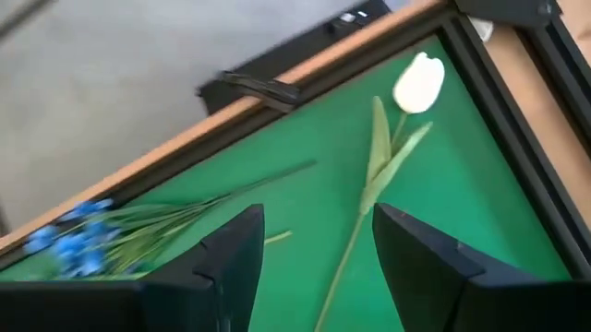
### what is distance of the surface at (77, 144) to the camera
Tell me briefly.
From the viewpoint of this photo, the surface at (77, 144) is 129.2 centimeters away.

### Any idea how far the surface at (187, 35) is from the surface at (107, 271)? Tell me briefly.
A string stretched from the surface at (187, 35) to the surface at (107, 271) would measure 104.7 centimeters.

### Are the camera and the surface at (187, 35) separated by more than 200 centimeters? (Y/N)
N

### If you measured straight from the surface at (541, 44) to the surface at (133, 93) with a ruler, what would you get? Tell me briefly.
Taking depth into account, the surface at (541, 44) and the surface at (133, 93) are 130.7 centimeters apart.

